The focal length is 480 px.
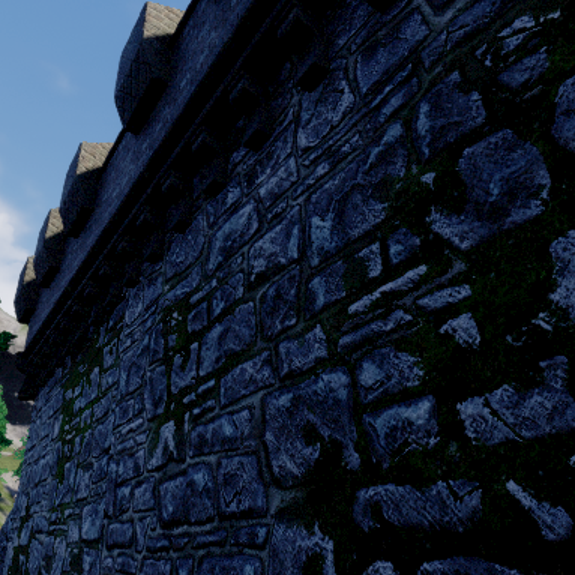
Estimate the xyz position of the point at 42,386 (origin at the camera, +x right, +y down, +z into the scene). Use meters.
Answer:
(-6.82, 2.73, 13.17)

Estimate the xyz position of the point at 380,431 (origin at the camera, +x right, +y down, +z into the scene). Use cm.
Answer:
(60, 93, 316)

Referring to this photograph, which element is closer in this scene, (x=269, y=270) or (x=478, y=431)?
(x=478, y=431)

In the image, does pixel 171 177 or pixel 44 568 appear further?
pixel 44 568

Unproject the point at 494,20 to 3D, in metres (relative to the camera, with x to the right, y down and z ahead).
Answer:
(1.35, -1.75, 3.16)

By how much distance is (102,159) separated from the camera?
11093 millimetres

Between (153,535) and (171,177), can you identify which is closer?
(153,535)

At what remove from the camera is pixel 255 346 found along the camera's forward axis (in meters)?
4.64

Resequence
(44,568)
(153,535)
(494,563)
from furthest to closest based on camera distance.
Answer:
(44,568) → (153,535) → (494,563)

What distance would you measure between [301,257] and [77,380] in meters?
7.82

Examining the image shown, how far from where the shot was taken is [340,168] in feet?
13.7

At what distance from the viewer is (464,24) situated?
11.0 feet

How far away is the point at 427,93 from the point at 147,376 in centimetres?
522

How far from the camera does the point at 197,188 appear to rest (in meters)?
6.92

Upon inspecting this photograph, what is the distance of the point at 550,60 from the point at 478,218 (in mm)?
954

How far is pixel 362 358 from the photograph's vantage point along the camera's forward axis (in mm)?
3444

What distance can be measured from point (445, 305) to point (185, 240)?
4.63m

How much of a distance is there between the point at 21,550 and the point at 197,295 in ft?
29.7

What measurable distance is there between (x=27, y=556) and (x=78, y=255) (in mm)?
6574

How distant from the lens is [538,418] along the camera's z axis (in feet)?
7.84

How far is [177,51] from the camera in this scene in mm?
7642

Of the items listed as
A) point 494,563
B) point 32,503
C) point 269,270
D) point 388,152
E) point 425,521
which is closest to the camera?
point 494,563

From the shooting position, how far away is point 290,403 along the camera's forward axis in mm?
4003
